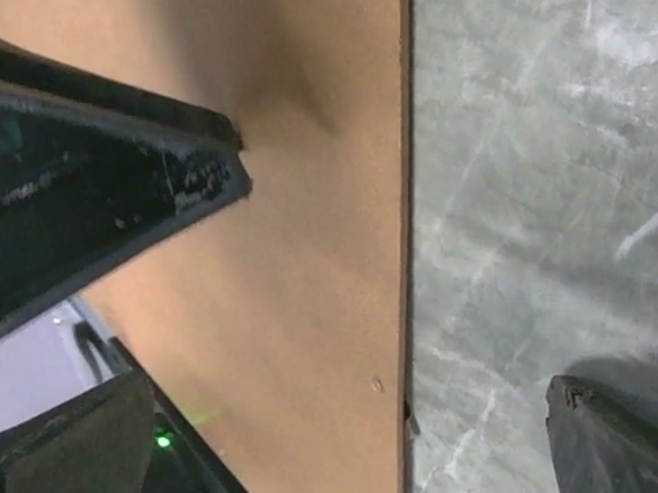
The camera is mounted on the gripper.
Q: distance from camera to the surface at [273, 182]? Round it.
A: 22 cm
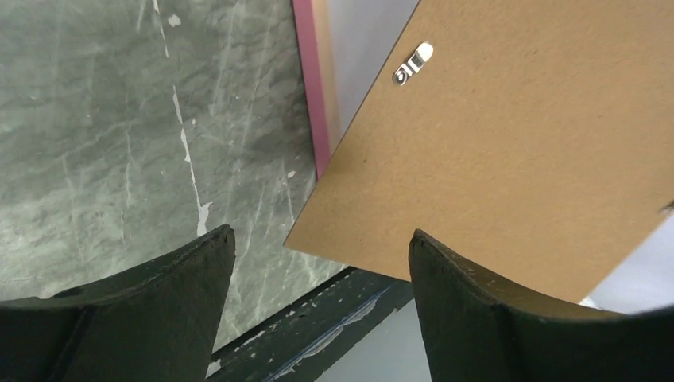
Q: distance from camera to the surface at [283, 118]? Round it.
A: 28 cm
